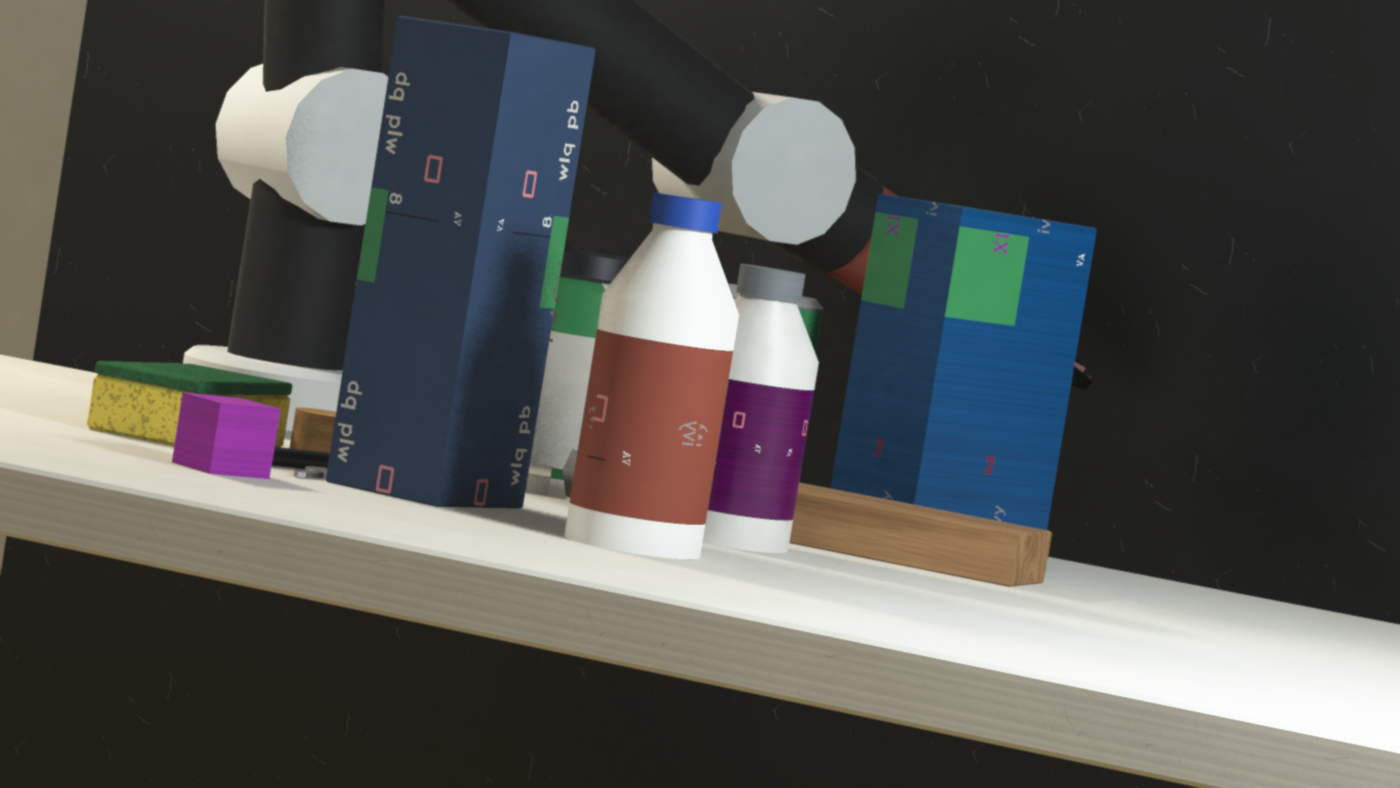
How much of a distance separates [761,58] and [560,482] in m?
0.519

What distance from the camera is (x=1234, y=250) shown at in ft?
7.893

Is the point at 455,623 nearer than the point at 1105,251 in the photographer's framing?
Yes

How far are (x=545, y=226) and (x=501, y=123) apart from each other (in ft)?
0.207

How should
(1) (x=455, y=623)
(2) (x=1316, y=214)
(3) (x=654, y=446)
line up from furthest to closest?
(2) (x=1316, y=214)
(3) (x=654, y=446)
(1) (x=455, y=623)

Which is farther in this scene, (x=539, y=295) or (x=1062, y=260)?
(x=1062, y=260)

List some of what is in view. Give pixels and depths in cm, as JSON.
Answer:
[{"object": "block", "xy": [919, 537], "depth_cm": 191.3}]

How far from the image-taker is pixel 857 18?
2.490m

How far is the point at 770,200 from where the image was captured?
2.204 metres

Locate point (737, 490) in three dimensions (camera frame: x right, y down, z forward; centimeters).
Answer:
(1.7, 4.4, 186.8)

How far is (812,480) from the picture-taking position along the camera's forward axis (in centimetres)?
250.0

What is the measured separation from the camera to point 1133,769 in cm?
155.4

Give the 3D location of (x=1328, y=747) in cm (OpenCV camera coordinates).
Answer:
(23.2, 13.0, 152.7)

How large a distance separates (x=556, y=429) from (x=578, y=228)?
0.494 meters

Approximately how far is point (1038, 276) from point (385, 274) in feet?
1.109

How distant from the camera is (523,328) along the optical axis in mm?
1874

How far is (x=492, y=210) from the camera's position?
183.8 centimetres

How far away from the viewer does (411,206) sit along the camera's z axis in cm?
185.3
